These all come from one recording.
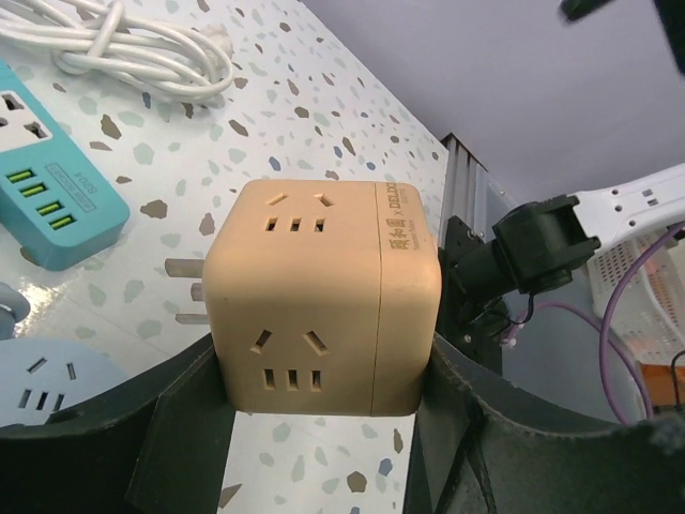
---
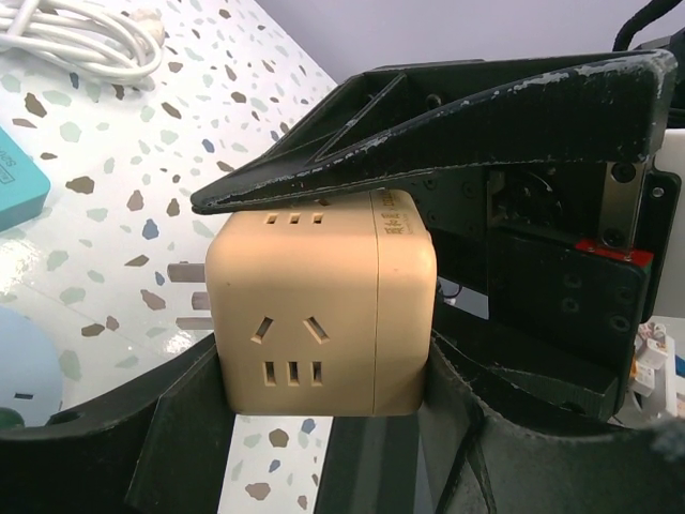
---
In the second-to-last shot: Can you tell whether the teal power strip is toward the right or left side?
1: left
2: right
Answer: 1
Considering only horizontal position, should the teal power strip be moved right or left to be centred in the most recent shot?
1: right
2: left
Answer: 1
